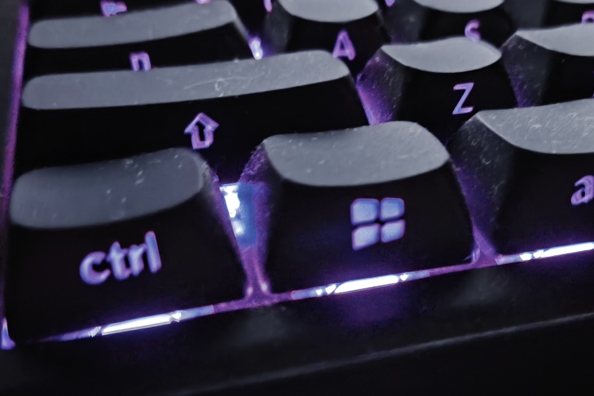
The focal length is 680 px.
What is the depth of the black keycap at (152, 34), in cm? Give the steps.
Endpoints: (25, 52), (244, 27)
Real size ≈ 3.0 cm
Size in the image = √((244 - 25)² + (52 - 27)²) = 220 px
Distance = focal length × real size / size in the image = 680 × 3.0 / 220 = 9.3 cm
